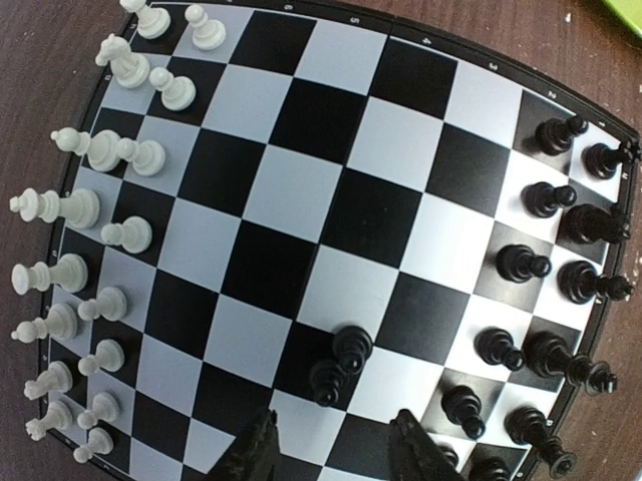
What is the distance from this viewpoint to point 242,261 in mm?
131

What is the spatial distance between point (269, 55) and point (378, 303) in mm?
114

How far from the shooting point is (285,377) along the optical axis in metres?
0.13

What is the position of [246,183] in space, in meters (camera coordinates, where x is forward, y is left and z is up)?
(0.130, 0.033, 0.026)

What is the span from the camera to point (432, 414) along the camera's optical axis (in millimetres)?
128

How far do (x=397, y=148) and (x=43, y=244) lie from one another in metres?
0.21

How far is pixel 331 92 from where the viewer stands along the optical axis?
127 mm

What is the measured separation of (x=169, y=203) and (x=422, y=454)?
130 millimetres

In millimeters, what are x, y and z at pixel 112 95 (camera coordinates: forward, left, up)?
(132, 108, 77)

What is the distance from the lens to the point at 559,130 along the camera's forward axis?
0.11m

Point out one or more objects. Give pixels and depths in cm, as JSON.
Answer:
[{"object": "board", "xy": [291, 190], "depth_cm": 12.9}]

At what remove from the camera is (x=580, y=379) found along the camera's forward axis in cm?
9.2

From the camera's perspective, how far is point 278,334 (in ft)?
0.43

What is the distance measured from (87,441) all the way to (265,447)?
0.16 metres

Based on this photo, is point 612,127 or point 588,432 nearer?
point 612,127

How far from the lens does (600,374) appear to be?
0.09 metres
